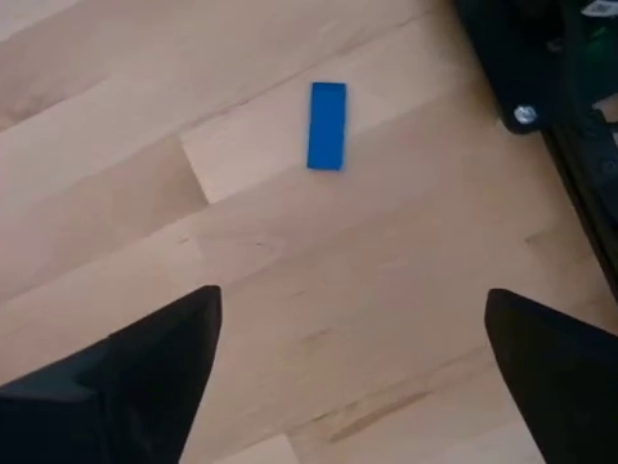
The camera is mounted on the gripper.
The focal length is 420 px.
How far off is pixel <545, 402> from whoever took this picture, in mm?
about 82 mm

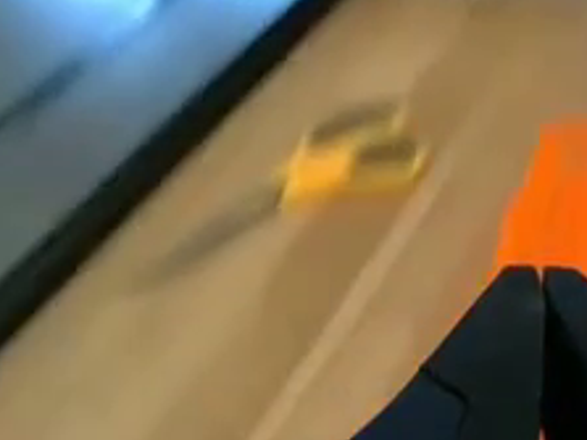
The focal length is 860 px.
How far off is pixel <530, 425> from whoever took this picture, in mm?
about 66 mm

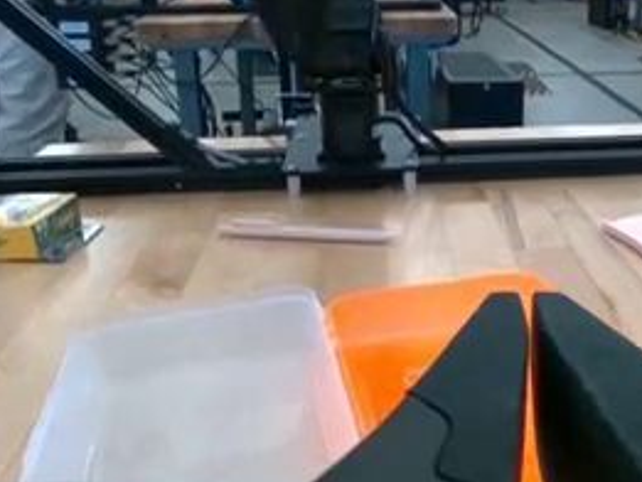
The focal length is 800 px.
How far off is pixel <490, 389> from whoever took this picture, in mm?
about 76 mm

